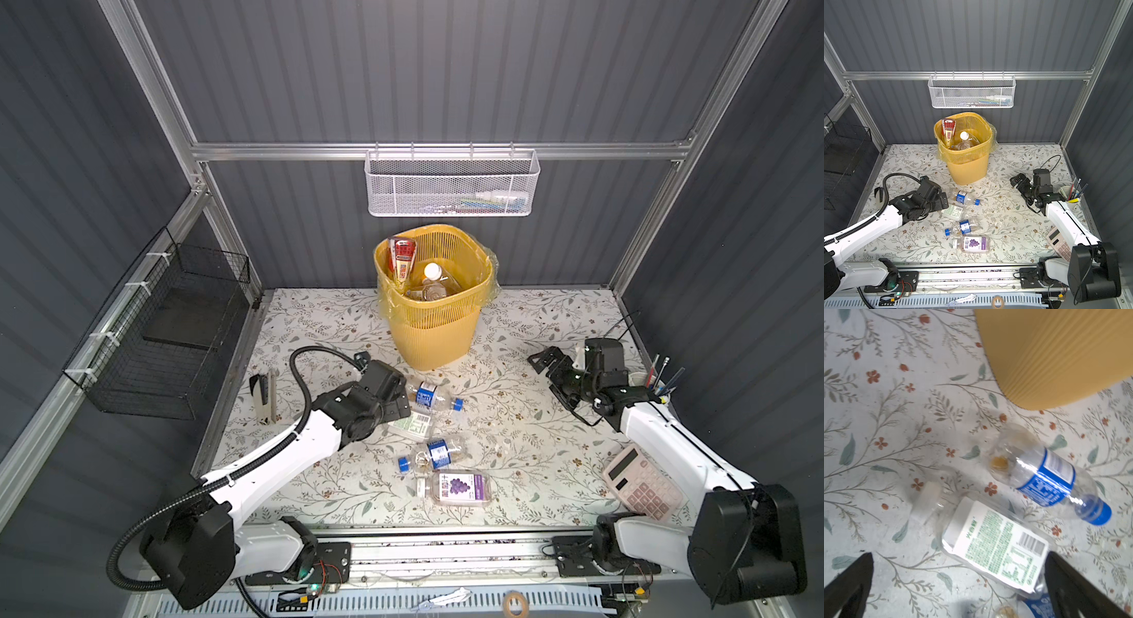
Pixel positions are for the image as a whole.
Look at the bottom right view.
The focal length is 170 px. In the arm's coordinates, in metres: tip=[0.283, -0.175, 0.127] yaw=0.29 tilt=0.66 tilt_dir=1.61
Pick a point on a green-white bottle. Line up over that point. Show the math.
Green-white bottle: at (997, 547)
Where the gripper would land: (941, 534)
Offset right in the image: about 0.056 m
Offset up in the image: about -0.014 m
Image right, in the arm's axes = (cos(yaw), sin(yaw)) = (cos(0.29), sin(0.29)) = (0.958, 0.286)
Image up, in the arm's axes = (-sin(yaw), cos(yaw)) = (-0.286, 0.958)
Move = offset right * image right + offset up * image up = 0.056 * (0.958, 0.286) + (-0.014) * (-0.286, 0.958) = (0.058, 0.003) m
Goal = tip + move = (0.283, -0.175) + (0.058, 0.003) = (0.341, -0.172) m
Distance to move = sqrt(0.058^2 + 0.003^2) = 0.058 m
Lined up before the move (within 0.02 m)? 0.058 >= 0.02, so no
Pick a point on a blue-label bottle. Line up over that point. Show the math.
Blue-label bottle: at (1051, 477)
Where the gripper would land: (941, 534)
Offset right in the image: about 0.108 m
Offset up in the image: about 0.050 m
Image right, in the arm's axes = (cos(yaw), sin(yaw)) = (cos(0.29), sin(0.29)) = (0.958, 0.286)
Image up, in the arm's axes = (-sin(yaw), cos(yaw)) = (-0.286, 0.958)
Move = offset right * image right + offset up * image up = 0.108 * (0.958, 0.286) + 0.050 * (-0.286, 0.958) = (0.089, 0.079) m
Goal = tip + move = (0.283, -0.175) + (0.089, 0.079) = (0.372, -0.096) m
Distance to move = sqrt(0.089^2 + 0.079^2) = 0.119 m
Lined up before the move (within 0.02 m)? 0.119 >= 0.02, so no
